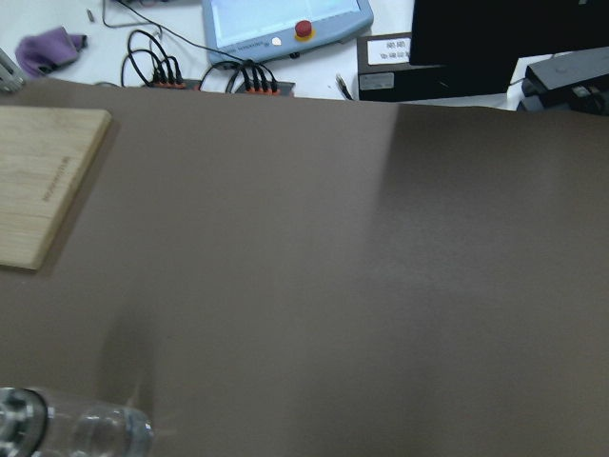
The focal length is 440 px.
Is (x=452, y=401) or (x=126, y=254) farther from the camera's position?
(x=126, y=254)

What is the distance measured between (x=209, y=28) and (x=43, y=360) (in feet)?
2.032

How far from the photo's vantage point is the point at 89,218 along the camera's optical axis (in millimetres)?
556

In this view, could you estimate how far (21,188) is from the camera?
0.573m

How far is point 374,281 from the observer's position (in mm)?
465

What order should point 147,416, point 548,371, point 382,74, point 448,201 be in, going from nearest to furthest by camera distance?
point 548,371 → point 147,416 → point 448,201 → point 382,74

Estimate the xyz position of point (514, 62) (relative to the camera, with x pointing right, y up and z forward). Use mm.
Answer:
(294, 233, 620)

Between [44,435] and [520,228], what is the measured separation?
0.462 m

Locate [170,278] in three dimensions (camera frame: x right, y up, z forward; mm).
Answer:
(-153, -58, 501)

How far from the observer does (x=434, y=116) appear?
1.803 feet

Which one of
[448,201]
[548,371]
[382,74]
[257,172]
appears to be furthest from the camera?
[382,74]

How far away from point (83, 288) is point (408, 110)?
0.450 meters

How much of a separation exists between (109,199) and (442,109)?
1.436ft

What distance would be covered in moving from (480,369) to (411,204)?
187mm

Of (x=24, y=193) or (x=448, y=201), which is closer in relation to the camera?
(x=448, y=201)

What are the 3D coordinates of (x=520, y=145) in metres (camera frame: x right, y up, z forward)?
(0.250, 0.096, 0.514)

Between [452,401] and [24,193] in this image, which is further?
[24,193]

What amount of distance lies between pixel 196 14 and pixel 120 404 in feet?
2.433

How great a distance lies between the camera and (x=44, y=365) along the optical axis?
0.475 m

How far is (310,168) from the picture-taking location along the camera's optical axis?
54.1cm

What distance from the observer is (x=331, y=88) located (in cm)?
73.0

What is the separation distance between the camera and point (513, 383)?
15.83 inches

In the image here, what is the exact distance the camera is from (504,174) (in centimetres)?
49.9
